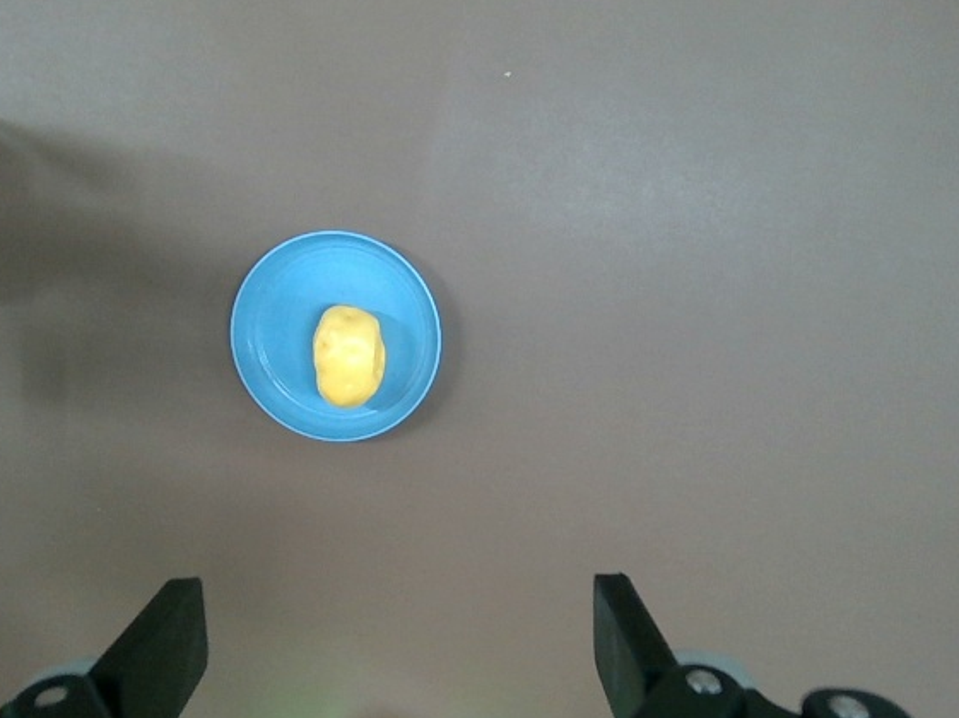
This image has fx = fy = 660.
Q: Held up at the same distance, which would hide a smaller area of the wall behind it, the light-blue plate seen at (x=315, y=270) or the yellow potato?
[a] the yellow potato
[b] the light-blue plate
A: [a]
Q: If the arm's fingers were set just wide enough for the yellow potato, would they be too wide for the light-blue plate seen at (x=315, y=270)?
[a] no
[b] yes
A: [a]
